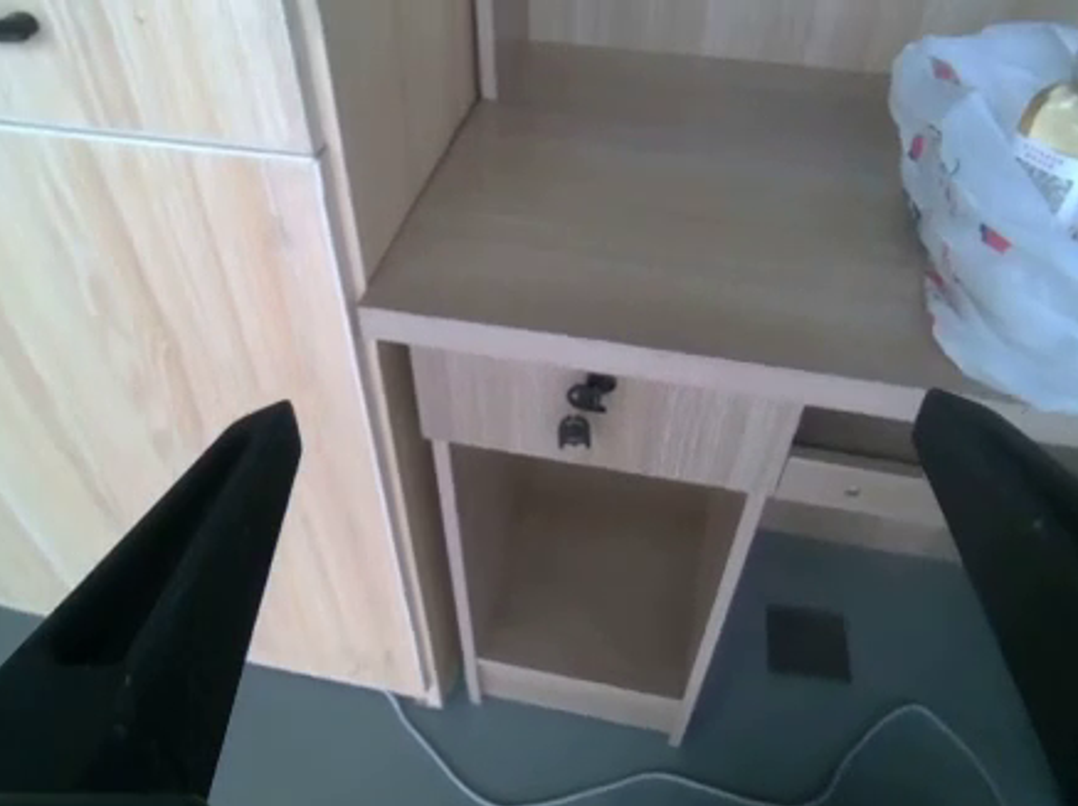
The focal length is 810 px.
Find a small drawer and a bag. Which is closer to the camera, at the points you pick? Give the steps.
Small drawer: pixel (672, 432), depth ≈ 60.9 cm
Bag: pixel (1074, 319), depth ≈ 46.6 cm
Comparison: 46.6 < 60.9
Closer: bag
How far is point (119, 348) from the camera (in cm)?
64.0
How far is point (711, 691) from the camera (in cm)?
108.5
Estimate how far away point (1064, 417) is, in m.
0.507
